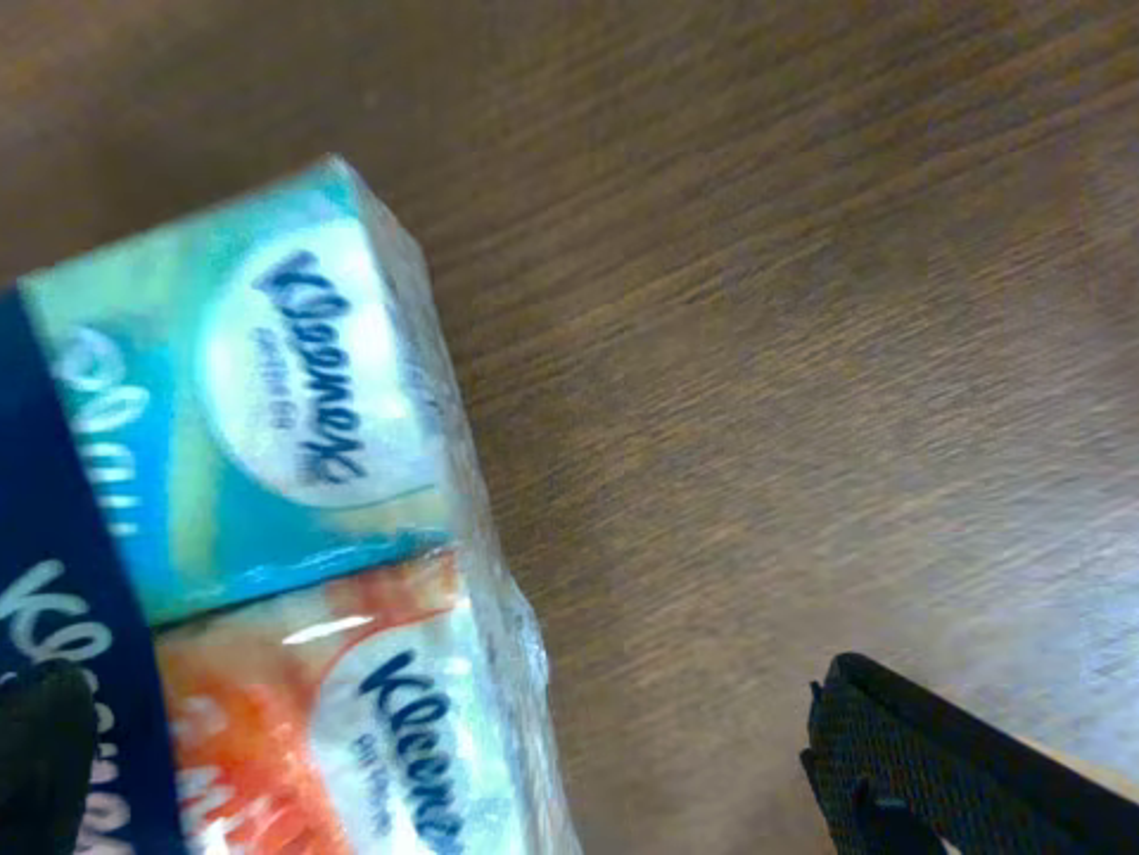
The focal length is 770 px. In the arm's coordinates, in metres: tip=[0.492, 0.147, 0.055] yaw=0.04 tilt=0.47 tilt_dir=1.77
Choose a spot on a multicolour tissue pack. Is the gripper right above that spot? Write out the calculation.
Multicolour tissue pack: at (183, 416)
Spot straight below the gripper: (469, 692)
Offset right in the picture ≈ -0.038 m
Offset up in the picture ≈ 0.036 m
Picture right, in the arm's axes = (cos(yaw), sin(yaw)) = (cos(0.04), sin(0.04)) = (0.999, 0.040)
Picture up, in the arm's axes = (-sin(yaw), cos(yaw)) = (-0.040, 0.999)
Move = offset right * picture right + offset up * picture up = -0.038 * (0.999, 0.040) + 0.036 * (-0.040, 0.999) = (-0.039, 0.034) m
Target = tip + move = (0.492, 0.147) + (-0.039, 0.034) = (0.453, 0.181) m
Length of the move = sqrt((-0.039)^2 + 0.034^2) = 0.052 m
Lined up (within 0.02 m)? 0.052 >= 0.02, so no
